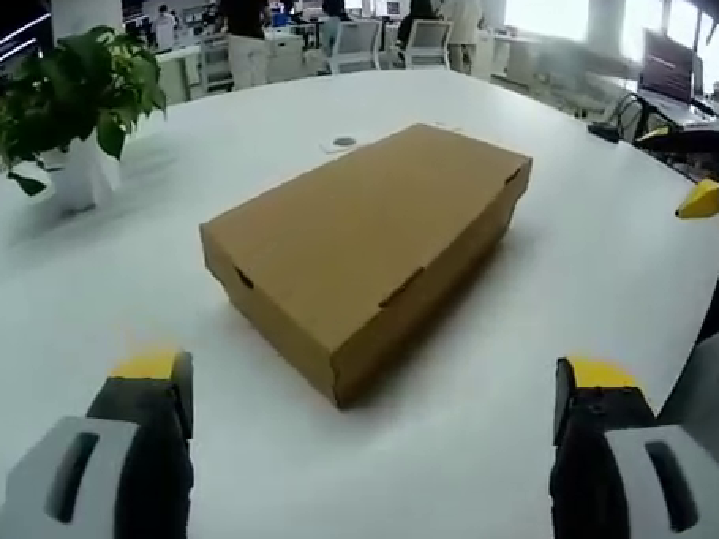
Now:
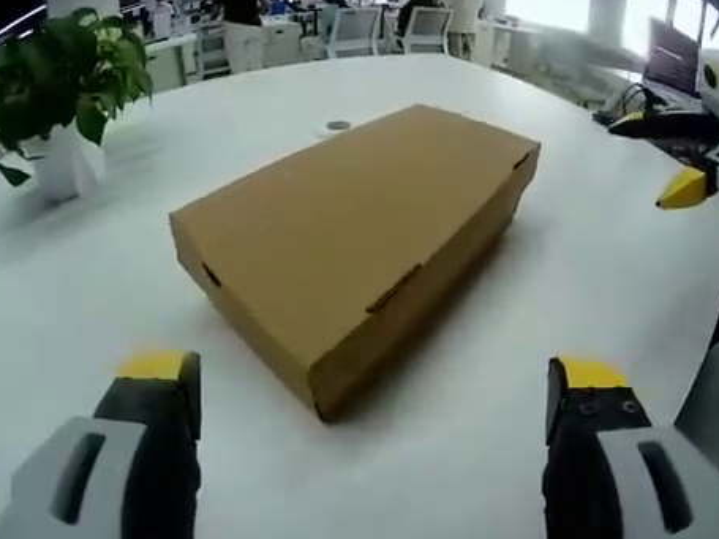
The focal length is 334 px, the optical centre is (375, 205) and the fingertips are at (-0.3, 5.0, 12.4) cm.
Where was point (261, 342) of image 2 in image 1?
[282, 339]
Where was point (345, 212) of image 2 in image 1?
[357, 223]
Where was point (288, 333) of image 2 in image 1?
[315, 325]
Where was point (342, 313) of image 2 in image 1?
[358, 307]
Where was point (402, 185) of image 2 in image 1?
[406, 200]
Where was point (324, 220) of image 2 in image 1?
[339, 230]
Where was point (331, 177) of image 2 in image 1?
[343, 193]
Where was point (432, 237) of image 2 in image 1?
[432, 244]
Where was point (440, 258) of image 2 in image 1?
[440, 262]
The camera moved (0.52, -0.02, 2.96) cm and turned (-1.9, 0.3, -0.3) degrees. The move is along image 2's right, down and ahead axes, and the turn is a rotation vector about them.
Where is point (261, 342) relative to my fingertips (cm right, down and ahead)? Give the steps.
Same point in image 1: (282, 339)
Lens distortion: too large to triangulate
Depth by eye ≈ 15.8 cm
Right of the camera ≈ -6.0 cm
Down from the camera ≈ 7.2 cm
Offset = (right, down, depth) - fingertips = (-6.0, 7.2, 15.8) - (-0.3, 5.0, 12.4) = (-5.7, 2.2, 3.4) cm
Would the fingertips close on that exact spot? no
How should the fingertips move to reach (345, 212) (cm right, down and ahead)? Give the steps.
Same point in image 1: (357, 223)
Lens distortion: too large to triangulate
Depth by eye ≈ 21.1 cm
Right of the camera = (x - centre x) * depth / focal length = (345 - 375) * 21.1 / 334 = -1.9 cm
Down from the camera = (y - centre y) * depth / focal length = (212 - 205) * 21.1 / 334 = 0.4 cm
Offset = (right, down, depth) - fingertips = (-1.9, 0.4, 21.1) - (-0.3, 5.0, 12.4) = (-1.6, -4.6, 8.7) cm
Would the fingertips close on that exact spot? no
